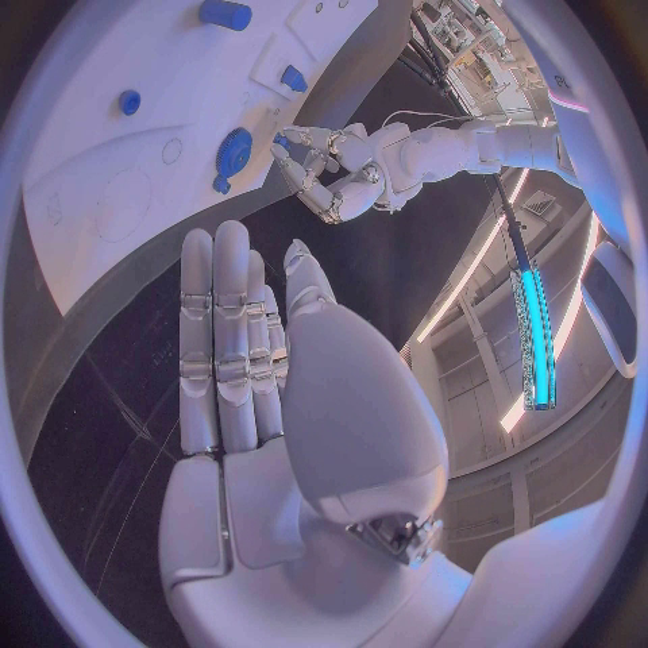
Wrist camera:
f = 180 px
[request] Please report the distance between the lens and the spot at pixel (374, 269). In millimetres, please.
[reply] I'd estimate 1040 mm.
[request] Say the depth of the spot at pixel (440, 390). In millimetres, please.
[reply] Close to 2136 mm.
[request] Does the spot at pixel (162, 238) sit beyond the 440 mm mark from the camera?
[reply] no
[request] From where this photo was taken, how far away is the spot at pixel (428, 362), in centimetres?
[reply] Approximately 220.0 cm.
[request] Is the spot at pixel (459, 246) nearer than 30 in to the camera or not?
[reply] no
